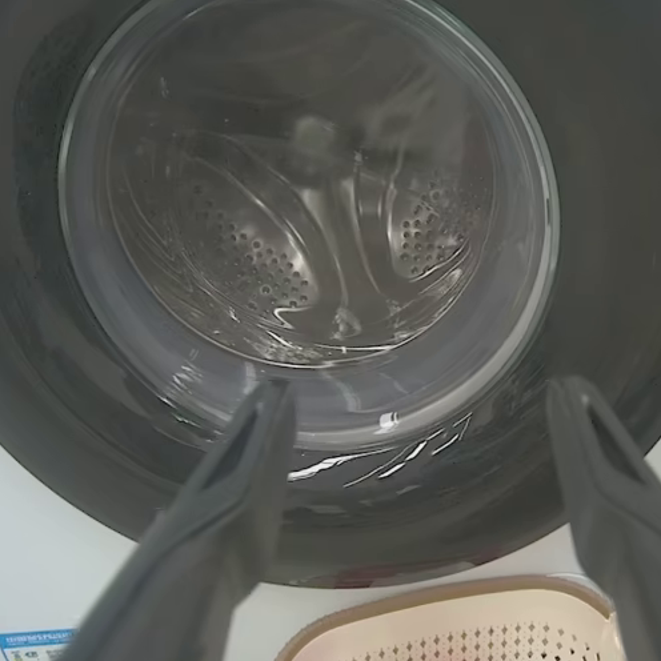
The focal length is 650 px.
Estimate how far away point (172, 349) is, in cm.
47.4
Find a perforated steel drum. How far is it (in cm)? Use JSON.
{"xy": [287, 225], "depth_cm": 46.5}
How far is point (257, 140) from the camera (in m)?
0.432
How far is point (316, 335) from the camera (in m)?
0.498
